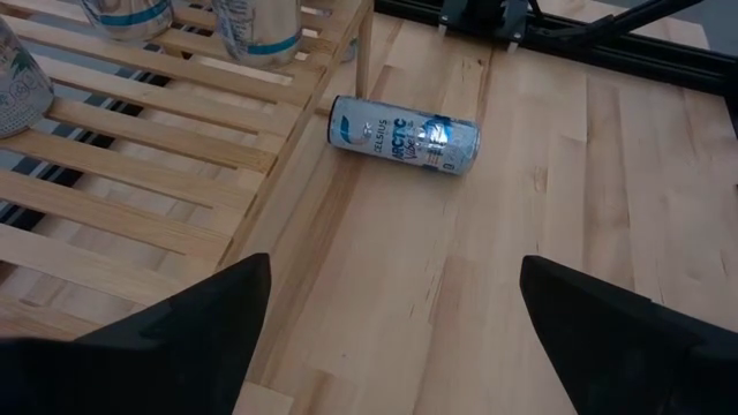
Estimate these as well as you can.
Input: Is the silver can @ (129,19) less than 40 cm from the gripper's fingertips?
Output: yes
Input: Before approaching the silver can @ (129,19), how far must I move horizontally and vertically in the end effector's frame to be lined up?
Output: 16.3 cm to the left and 9.0 cm up
